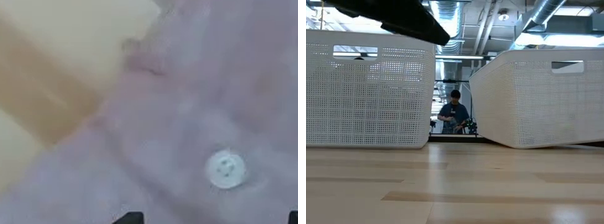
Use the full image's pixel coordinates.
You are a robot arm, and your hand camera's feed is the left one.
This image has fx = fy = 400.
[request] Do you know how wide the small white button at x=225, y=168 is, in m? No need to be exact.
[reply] Somewhere near 0.02 m.
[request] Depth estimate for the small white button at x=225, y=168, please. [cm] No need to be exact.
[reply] About 21 cm from the camera.
